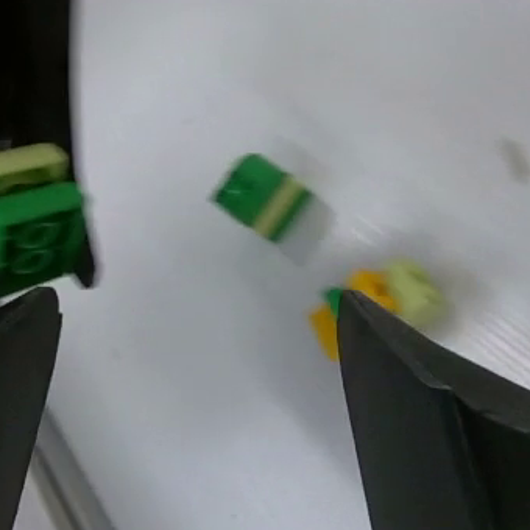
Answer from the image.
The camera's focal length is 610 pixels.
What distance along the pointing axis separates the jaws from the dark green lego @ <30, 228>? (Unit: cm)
4.5
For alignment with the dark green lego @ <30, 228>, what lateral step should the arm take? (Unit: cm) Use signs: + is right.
-5.6
